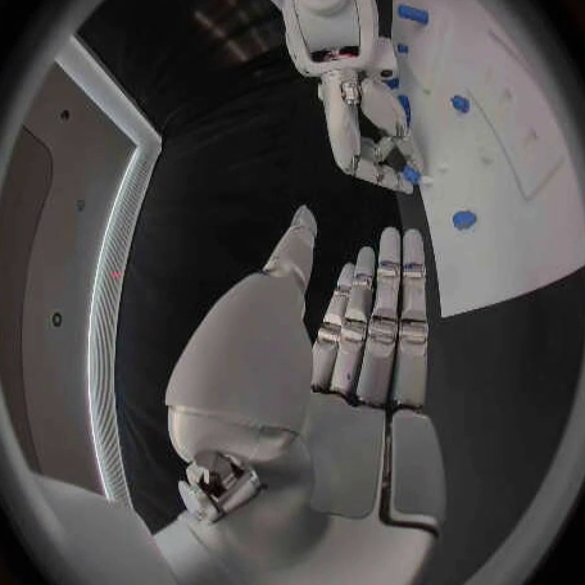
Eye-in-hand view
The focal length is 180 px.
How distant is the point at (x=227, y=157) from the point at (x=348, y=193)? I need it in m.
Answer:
about 0.774 m
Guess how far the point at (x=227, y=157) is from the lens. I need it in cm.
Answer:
about 93.7 cm
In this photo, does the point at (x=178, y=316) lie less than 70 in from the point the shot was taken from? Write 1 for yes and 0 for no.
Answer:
1
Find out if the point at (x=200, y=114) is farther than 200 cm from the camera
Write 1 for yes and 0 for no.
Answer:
0
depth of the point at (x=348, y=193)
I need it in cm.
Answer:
about 69.6 cm
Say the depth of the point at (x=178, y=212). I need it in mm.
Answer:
about 959 mm
